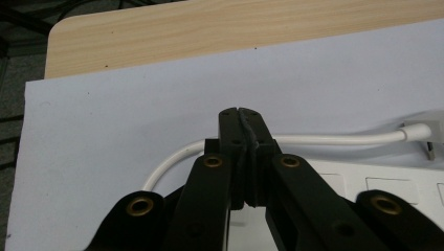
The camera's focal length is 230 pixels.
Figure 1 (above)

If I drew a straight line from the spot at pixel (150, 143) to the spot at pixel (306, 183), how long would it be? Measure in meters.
0.135 m.
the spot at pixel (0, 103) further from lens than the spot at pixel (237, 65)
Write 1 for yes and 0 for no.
1
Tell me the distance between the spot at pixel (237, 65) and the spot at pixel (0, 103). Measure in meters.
1.330 m.
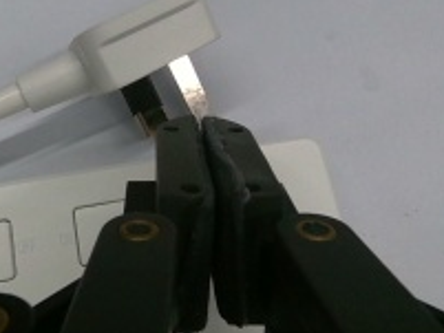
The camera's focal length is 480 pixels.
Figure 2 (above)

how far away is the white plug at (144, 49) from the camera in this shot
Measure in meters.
0.114 m.
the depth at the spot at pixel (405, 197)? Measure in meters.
0.152 m.
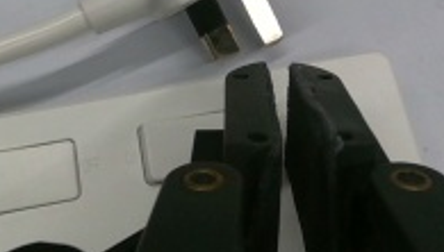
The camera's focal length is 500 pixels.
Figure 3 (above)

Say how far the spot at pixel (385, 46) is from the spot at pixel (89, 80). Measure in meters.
0.088 m.
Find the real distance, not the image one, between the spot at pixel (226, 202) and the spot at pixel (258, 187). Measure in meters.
0.012 m.
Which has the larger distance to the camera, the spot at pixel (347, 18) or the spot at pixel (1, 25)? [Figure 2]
The spot at pixel (347, 18).
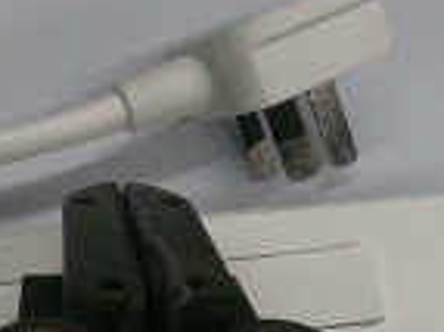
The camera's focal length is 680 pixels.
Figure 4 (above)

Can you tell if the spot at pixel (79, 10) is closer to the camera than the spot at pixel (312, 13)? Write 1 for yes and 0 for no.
0
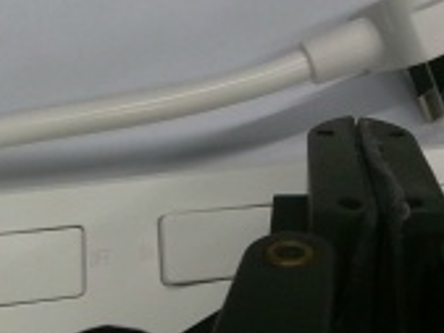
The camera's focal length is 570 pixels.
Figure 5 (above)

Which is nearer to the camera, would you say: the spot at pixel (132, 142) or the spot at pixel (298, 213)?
The spot at pixel (298, 213).
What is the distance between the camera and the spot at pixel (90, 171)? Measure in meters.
0.148 m.
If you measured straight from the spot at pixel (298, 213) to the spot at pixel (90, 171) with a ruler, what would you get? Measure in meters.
0.075 m.
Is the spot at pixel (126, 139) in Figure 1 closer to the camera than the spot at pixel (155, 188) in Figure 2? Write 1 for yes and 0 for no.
0
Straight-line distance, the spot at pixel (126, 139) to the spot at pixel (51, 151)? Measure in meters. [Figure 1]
0.055 m.
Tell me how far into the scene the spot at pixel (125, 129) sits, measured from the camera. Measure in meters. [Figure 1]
0.178 m.
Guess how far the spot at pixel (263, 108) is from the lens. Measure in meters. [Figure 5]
0.148 m.
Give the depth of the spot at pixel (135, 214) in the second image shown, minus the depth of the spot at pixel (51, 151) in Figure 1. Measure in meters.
-0.094 m.
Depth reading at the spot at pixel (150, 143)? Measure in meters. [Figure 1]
0.174 m.
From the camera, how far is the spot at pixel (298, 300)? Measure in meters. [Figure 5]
0.064 m.
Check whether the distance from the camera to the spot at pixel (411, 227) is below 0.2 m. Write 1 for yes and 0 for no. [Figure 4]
1
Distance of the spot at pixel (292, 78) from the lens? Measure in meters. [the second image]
0.156 m.
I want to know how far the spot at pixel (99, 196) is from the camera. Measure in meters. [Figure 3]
0.110 m.
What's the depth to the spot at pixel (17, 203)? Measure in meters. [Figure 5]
0.120 m.
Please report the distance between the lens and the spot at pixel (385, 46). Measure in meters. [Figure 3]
0.146 m.
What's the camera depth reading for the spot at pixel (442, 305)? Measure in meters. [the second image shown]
0.145 m.
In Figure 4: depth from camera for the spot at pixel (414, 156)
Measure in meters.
0.168 m.
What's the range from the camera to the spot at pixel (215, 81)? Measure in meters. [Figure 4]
0.132 m.
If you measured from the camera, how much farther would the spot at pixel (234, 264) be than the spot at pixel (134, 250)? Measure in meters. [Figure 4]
0.029 m.
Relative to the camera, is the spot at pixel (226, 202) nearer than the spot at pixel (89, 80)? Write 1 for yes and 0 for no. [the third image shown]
1
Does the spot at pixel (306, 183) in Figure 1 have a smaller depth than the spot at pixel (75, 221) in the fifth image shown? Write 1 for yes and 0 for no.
1
